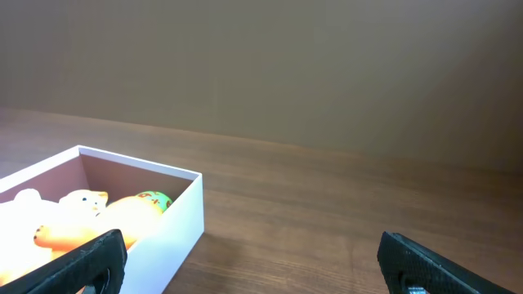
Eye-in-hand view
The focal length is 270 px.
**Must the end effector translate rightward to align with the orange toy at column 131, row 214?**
No.

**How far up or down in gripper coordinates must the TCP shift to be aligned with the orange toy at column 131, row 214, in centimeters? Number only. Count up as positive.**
-11.6

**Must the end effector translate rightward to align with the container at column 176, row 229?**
No.

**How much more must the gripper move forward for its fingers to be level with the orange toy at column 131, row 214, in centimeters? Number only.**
15.8

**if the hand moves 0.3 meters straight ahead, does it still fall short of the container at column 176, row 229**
No.

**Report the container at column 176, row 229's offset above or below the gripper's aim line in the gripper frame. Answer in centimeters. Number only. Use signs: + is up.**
-12.2

